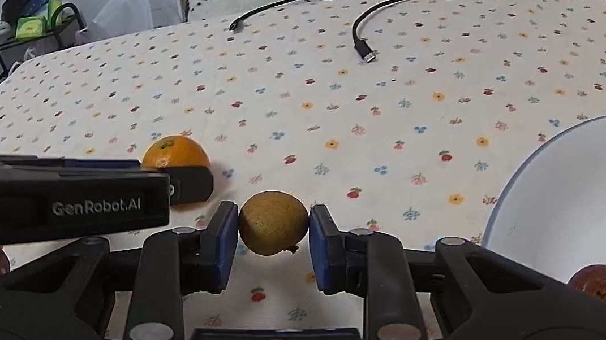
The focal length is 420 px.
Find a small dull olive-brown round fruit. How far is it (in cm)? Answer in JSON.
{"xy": [271, 218], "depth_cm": 12.9}
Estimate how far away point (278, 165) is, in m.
0.246
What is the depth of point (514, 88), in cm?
26.0
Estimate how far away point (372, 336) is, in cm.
5.7
